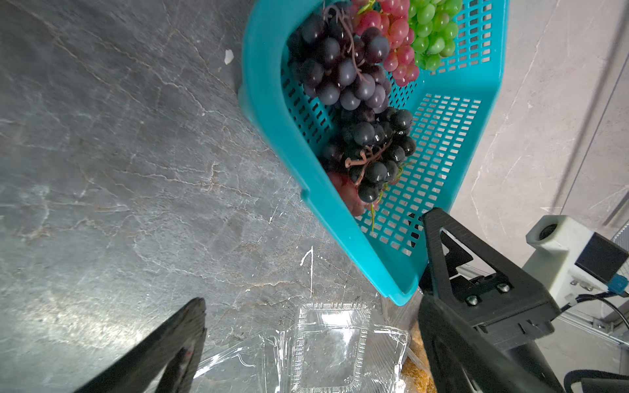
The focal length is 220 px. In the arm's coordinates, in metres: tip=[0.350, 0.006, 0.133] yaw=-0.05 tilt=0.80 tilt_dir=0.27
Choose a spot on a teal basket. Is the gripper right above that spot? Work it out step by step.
Teal basket: at (450, 97)
Spot straight below the gripper: (209, 227)
Error right in the image ~ 0.328 m
Error up in the image ~ 0.115 m
Image right, in the arm's axes = (cos(yaw), sin(yaw)) = (cos(-0.05), sin(-0.05)) = (0.999, -0.050)
Image up, in the arm's axes = (-sin(yaw), cos(yaw)) = (0.050, 0.999)
Move = error right * image right + error up * image up = 0.328 * (0.999, -0.050) + 0.115 * (0.050, 0.999) = (0.333, 0.098) m
Goal = tip + move = (0.350, 0.006) + (0.333, 0.098) = (0.683, 0.104) m
Distance to move = sqrt(0.333**2 + 0.098**2) = 0.347 m
Lined up (within 0.02 m)? 0.347 >= 0.02, so no
